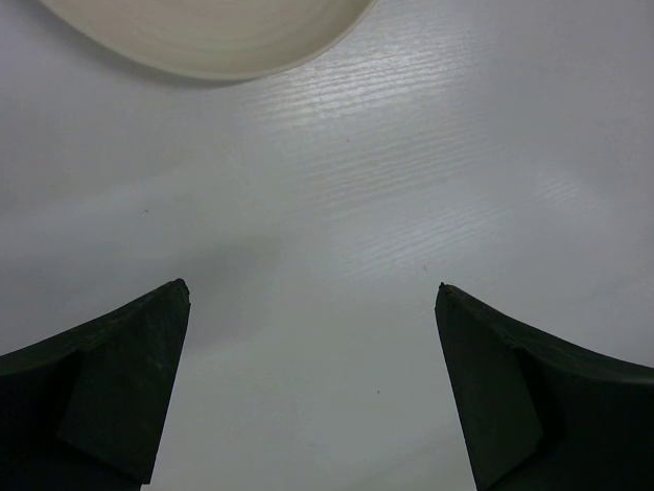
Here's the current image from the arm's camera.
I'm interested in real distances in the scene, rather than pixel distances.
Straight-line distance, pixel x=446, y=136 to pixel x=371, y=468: 262 millimetres.
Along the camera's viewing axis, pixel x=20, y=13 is 183 millimetres out.
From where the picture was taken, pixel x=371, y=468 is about 327 millimetres away.
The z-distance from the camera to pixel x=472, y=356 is 111 millimetres.
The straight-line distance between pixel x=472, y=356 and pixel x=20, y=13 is 233 millimetres.
